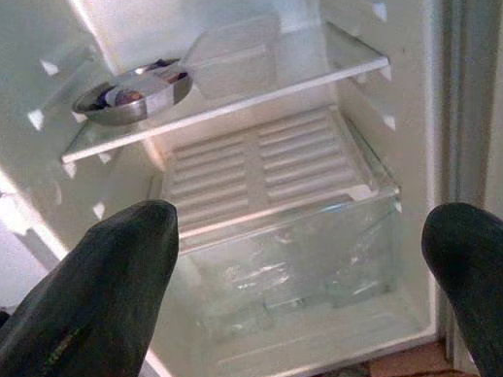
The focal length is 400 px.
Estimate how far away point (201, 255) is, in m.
0.600
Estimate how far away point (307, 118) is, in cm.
68.2
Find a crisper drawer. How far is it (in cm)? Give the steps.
Position in the image: (284, 291)
Endpoints: (235, 134), (299, 376)
Apparent size = sqrt((299 - 235)^2 + (376 - 134)^2) = 250 px
Physical size ≈ 40.6 cm
Distance from the camera = focal length * physical size / apparent size = 400 * 40.6 / 250 = 65.0 cm
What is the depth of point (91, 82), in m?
0.547
